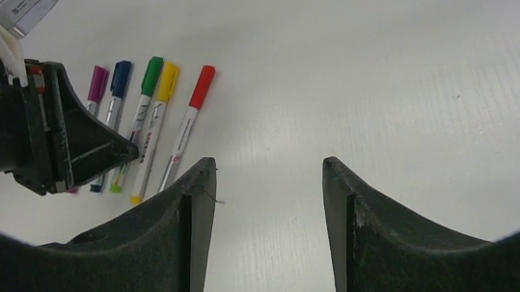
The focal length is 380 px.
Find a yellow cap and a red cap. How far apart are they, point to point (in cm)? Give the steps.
Yellow cap: pixel (170, 76), depth ≈ 37.2 cm
Red cap: pixel (208, 71), depth ≈ 35.2 cm
Offset across the image ≈ 4.1 cm
Depth offset = 37.2 - 35.2 = 2.0 cm
Total distance = √(offset across the image² + depth offset²) = √(4.1² + 2.0²) = 4.6 cm
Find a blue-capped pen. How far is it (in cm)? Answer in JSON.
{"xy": [123, 69], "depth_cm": 40.1}
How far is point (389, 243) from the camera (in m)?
0.067
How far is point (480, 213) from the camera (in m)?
0.241
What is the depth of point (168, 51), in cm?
39.2
